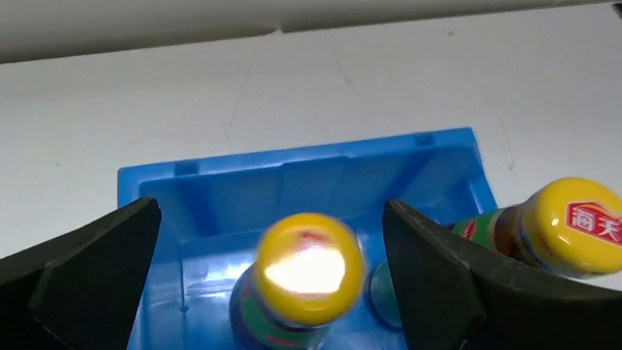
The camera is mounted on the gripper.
Question: How far does the hand need to go straight ahead to be even with the blue bin near (218, 200)?
Answer: approx. 0.058 metres

Question: What side-to-side motion aligns the claw with the blue bin near (218, 200)?
Answer: left by 0.034 metres

